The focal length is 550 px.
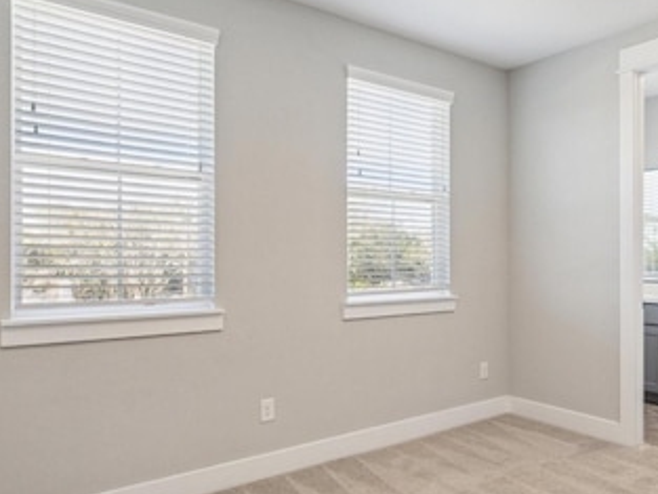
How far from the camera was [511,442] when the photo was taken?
3.41 m

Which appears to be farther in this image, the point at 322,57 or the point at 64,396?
the point at 322,57

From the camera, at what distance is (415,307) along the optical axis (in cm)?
363

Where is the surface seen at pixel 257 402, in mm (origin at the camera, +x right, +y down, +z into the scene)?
(-360, 843, 3045)

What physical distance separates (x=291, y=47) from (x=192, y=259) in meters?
1.31

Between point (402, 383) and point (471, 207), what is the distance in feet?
4.52

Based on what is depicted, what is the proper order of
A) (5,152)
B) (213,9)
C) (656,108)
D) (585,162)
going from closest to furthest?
(5,152), (213,9), (585,162), (656,108)

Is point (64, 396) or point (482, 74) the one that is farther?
point (482, 74)

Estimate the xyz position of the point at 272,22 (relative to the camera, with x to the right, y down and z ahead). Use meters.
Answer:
(-0.29, -1.24, 3.13)

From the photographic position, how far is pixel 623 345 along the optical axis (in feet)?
10.8

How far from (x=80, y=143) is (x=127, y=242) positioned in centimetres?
48

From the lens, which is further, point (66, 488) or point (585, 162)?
point (585, 162)

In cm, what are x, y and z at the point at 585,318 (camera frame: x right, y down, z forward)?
(177, 49, 355)

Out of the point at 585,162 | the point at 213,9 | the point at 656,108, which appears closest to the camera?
the point at 213,9

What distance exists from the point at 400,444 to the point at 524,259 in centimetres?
164

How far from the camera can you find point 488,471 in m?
2.96

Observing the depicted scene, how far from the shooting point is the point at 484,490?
107 inches

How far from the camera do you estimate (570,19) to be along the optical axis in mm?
3218

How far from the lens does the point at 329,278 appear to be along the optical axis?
10.8 ft

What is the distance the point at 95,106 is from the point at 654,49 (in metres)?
3.11

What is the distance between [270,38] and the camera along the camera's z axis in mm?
3121

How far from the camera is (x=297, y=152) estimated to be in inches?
126

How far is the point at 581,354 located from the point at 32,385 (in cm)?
316
